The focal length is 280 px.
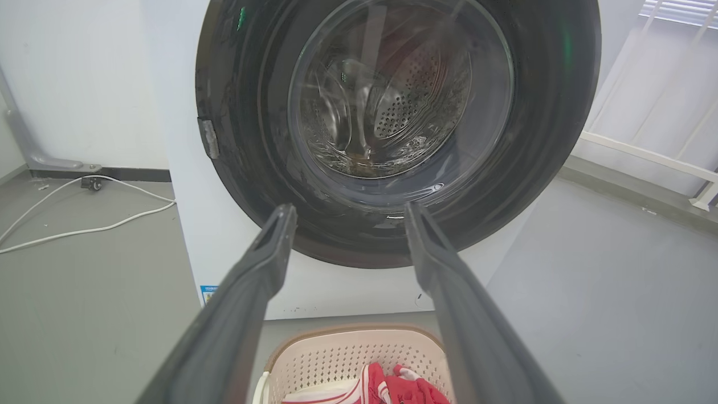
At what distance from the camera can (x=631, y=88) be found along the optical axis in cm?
143.7

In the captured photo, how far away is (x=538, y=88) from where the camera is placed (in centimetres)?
36.1

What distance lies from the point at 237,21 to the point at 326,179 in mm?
244

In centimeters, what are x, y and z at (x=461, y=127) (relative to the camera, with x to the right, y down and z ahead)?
(16.8, -12.1, 45.1)

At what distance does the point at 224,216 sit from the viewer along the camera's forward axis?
43.5cm

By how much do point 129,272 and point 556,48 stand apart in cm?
98.8

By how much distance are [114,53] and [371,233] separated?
950mm

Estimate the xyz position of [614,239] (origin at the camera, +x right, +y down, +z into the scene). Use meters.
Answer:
(1.032, 0.153, 1.102)

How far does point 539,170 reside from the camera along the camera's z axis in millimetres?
420

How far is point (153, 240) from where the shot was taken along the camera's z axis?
0.808m

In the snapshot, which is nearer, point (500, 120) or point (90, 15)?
point (500, 120)

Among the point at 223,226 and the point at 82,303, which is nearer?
the point at 223,226

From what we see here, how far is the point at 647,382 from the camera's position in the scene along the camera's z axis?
62.3 cm

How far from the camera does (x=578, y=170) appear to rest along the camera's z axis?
1.611 meters

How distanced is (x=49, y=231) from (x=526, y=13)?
124.3 centimetres

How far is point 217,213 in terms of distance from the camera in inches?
16.91

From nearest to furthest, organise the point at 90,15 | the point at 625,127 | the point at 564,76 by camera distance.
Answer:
the point at 564,76 → the point at 90,15 → the point at 625,127
